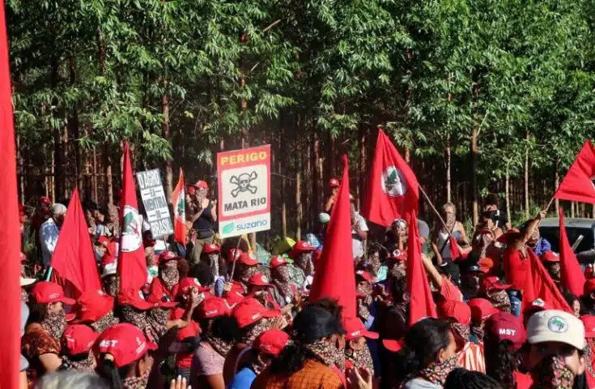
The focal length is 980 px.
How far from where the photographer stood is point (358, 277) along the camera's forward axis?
835 centimetres

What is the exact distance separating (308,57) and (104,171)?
4.72 metres

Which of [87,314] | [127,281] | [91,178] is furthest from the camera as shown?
[91,178]

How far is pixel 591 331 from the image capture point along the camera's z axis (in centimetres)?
629

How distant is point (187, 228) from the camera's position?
13.2 meters

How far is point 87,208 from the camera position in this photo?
13703 mm

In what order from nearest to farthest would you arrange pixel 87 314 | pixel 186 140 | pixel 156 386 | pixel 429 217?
pixel 156 386 < pixel 87 314 < pixel 186 140 < pixel 429 217

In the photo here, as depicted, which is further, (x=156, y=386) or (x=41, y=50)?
(x=41, y=50)

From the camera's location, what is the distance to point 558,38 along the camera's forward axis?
21.4 metres

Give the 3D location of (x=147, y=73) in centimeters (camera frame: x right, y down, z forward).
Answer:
(-220, -178, 1442)

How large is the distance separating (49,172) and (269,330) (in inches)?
573

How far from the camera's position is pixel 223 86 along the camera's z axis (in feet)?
52.0

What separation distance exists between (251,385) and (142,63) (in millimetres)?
9238

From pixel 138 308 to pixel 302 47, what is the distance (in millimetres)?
10877

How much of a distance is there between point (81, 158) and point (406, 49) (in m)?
7.11

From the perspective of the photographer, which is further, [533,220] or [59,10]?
[59,10]

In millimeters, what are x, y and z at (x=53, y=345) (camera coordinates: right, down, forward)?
(-1480, 917, 5949)

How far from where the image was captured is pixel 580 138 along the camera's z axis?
76.6ft

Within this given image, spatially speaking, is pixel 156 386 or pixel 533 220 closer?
pixel 156 386

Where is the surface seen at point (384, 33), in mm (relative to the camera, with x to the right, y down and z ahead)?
(1533, -2845, 17344)

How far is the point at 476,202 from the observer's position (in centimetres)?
2198

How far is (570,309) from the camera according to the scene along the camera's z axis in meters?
8.29

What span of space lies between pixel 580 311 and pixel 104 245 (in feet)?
18.8
